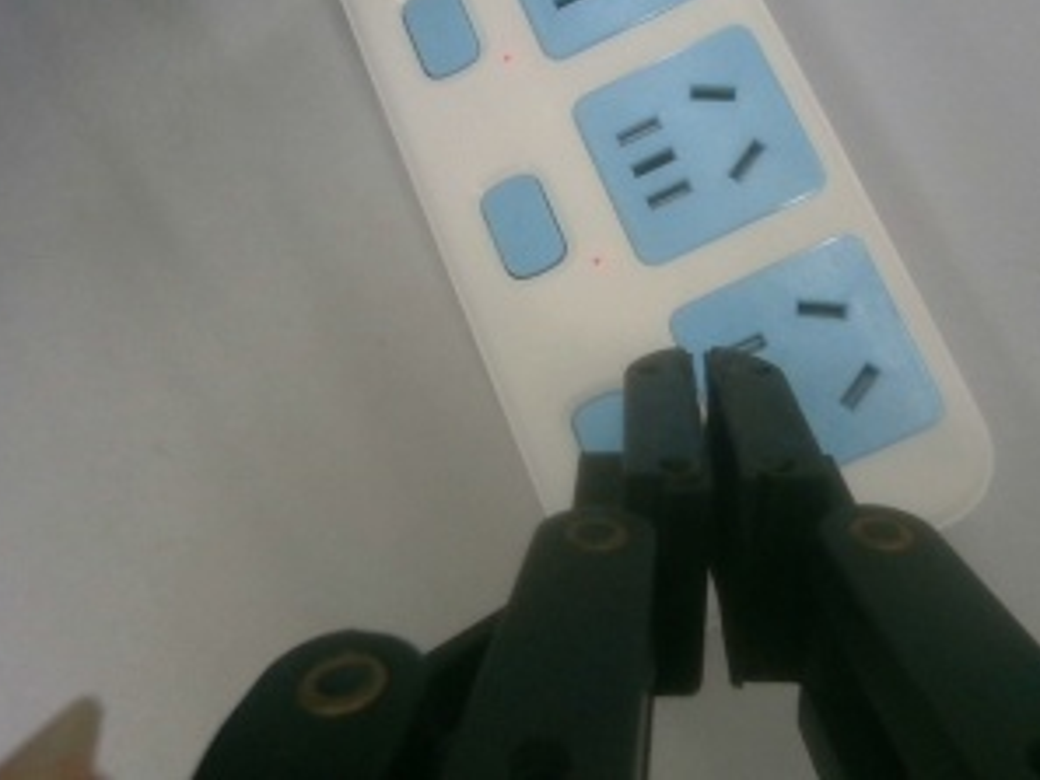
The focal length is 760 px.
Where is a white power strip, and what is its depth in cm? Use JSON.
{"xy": [649, 208], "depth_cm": 12.9}
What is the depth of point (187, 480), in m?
0.165
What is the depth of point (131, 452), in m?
0.167
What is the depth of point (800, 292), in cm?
12.4
